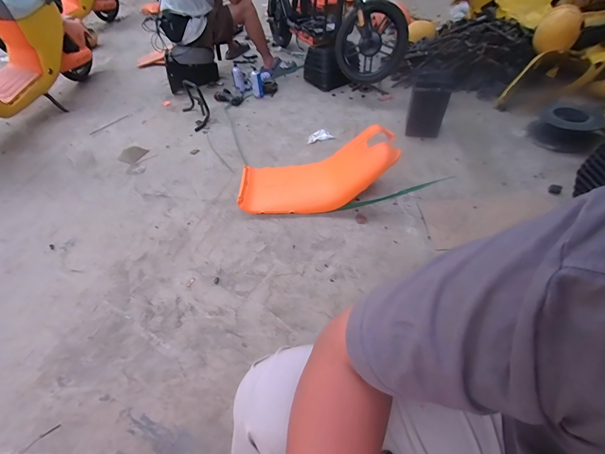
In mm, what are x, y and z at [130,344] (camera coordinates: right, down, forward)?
(-566, 385, 937)

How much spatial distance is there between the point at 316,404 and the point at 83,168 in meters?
1.921

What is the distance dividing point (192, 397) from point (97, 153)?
1.600 m

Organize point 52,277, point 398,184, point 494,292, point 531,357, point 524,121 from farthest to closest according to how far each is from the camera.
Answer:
point 524,121, point 398,184, point 52,277, point 494,292, point 531,357

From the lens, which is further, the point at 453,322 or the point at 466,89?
the point at 466,89

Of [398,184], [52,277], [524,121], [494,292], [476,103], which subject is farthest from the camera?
[476,103]

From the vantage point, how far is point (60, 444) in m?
0.760

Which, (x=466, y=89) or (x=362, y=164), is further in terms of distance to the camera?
(x=466, y=89)

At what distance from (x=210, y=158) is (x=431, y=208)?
116.1 cm

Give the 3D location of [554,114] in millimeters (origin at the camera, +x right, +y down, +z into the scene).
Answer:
(1403, -628, 1738)

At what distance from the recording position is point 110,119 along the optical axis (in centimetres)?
206.5

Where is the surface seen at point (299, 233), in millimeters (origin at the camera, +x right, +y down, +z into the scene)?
(-17, 29, 1225)

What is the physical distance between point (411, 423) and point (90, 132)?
7.947 feet

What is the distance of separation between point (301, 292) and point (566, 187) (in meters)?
1.318

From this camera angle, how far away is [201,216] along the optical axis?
133.1 cm

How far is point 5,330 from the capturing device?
3.245 ft

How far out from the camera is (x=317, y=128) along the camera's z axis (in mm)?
1827

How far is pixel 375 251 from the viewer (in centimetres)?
114.8

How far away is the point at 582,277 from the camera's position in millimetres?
153

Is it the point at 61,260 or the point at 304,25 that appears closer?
the point at 61,260

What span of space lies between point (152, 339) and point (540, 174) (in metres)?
1.833

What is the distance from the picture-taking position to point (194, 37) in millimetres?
2090

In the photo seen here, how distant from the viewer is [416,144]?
166.3 cm
